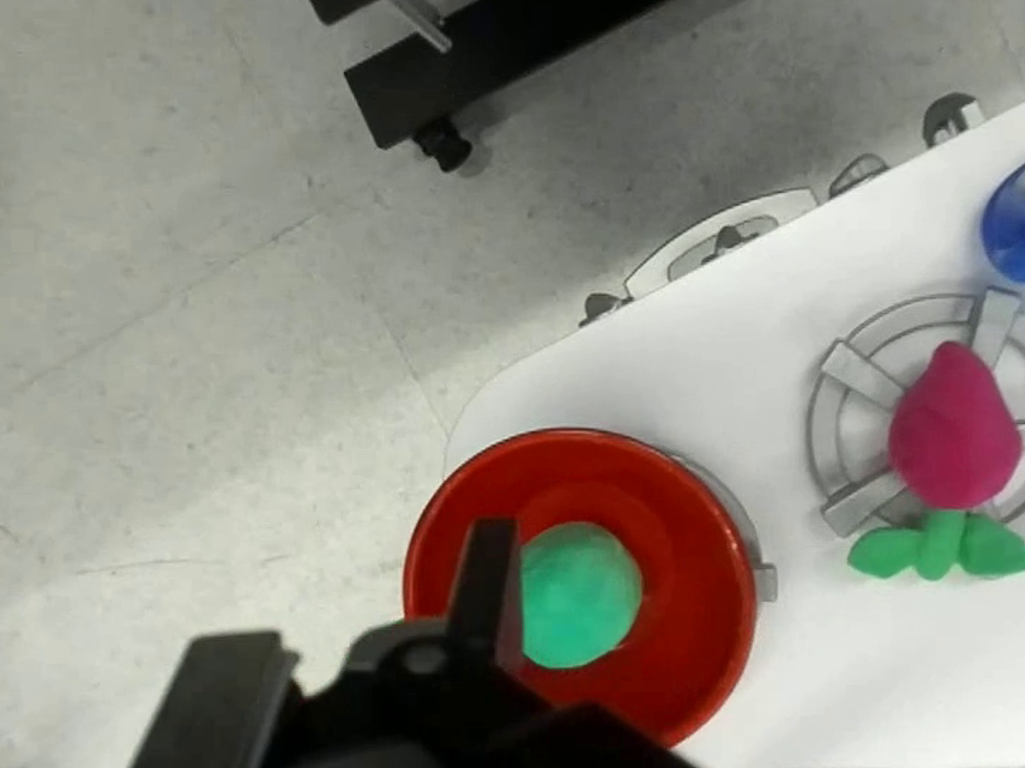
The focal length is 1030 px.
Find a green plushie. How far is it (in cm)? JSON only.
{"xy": [580, 572], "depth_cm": 44.9}
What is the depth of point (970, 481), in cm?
44.8
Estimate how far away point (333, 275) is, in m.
0.994
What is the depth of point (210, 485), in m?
1.050
